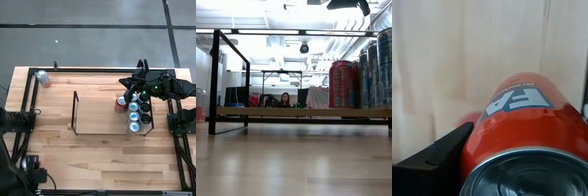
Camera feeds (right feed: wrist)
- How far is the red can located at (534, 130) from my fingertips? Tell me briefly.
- Measured at the fingertips, my distance to the red can located at (534, 130) is 5.4 cm.
